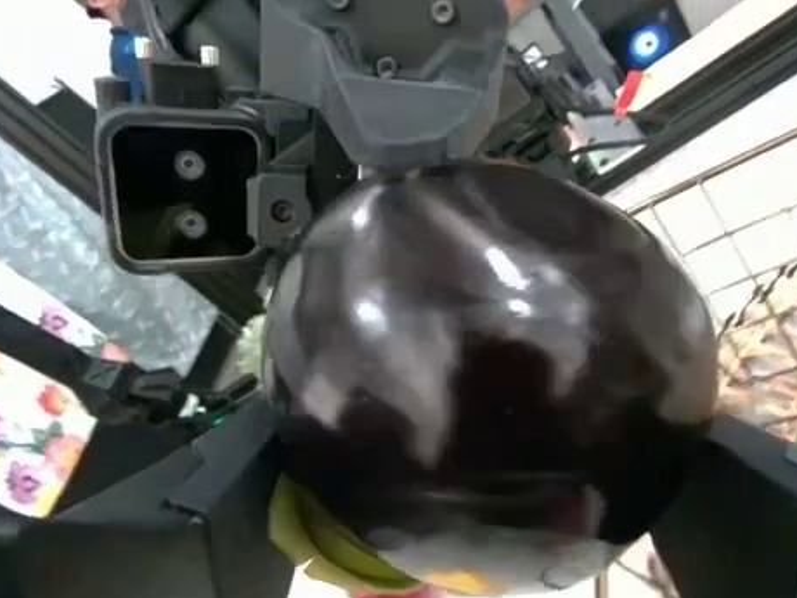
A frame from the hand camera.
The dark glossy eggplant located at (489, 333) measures 5.8 centimeters across.
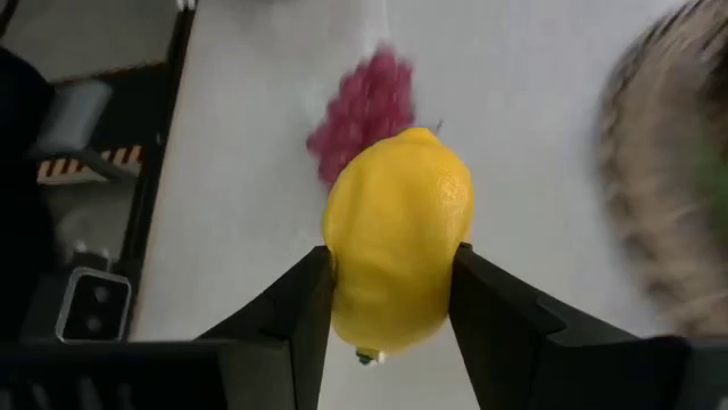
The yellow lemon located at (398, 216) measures 3.7 centimeters across.
